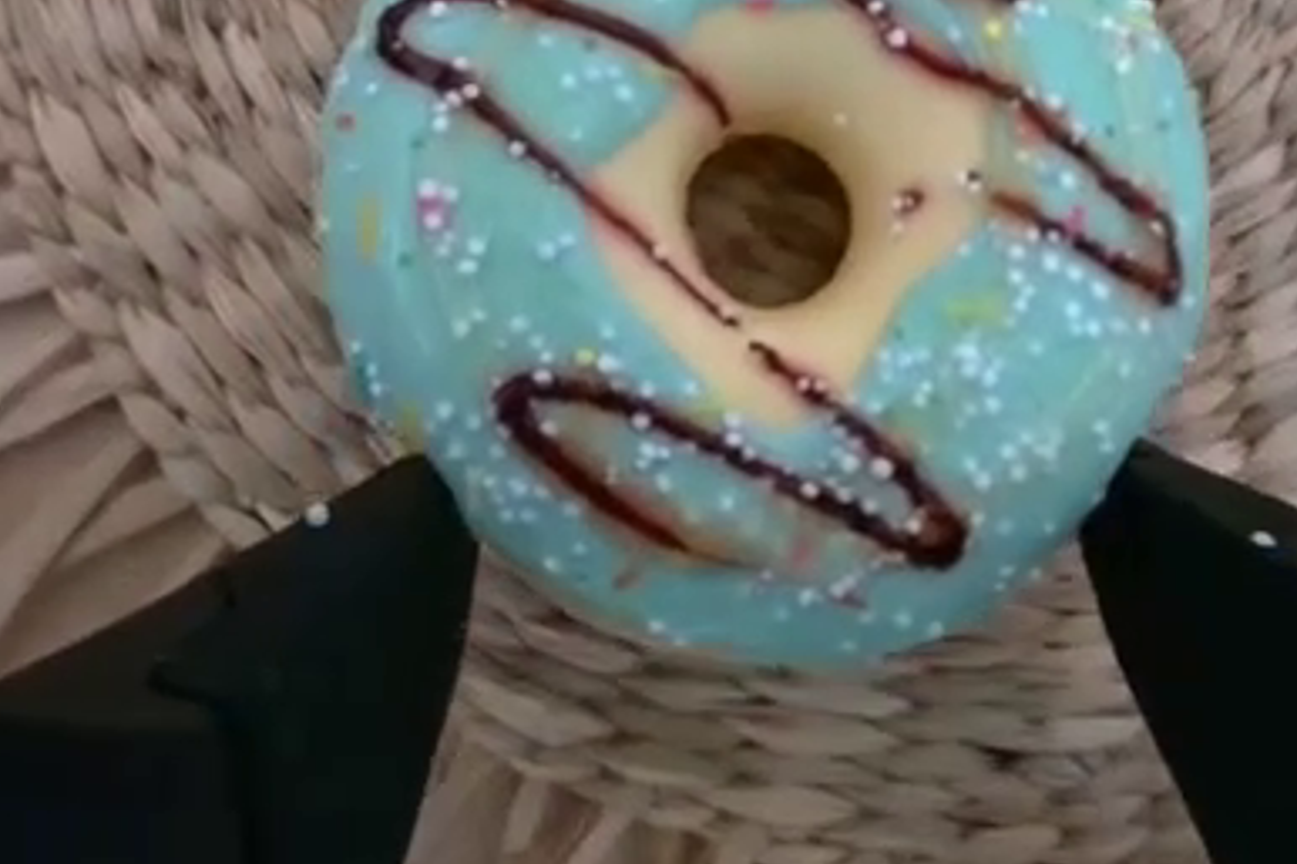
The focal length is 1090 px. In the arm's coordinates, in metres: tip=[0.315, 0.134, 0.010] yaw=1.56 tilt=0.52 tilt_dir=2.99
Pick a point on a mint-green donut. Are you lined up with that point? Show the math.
Mint-green donut: at (811, 536)
Spot straight below the gripper: (782, 477)
Error right in the picture ≈ -0.003 m
Error up in the picture ≈ -0.004 m
Picture right, in the arm's axes = (cos(yaw), sin(yaw)) = (cos(1.56), sin(1.56)) = (0.011, 1.000)
Picture up, in the arm's axes = (-sin(yaw), cos(yaw)) = (-1.000, 0.011)
Move = error right × picture right + error up × picture up = -0.003 × (0.011, 1.000) + (-0.004) × (-1.000, 0.011) = (0.004, -0.003) m
Target = tip + move = (0.315, 0.134) + (0.004, -0.003) = (0.319, 0.131) m
Distance to move = √(0.004² + (-0.003)²) = 0.005 m
Lined up (within 0.02 m)? 0.005 < 0.02, so yes
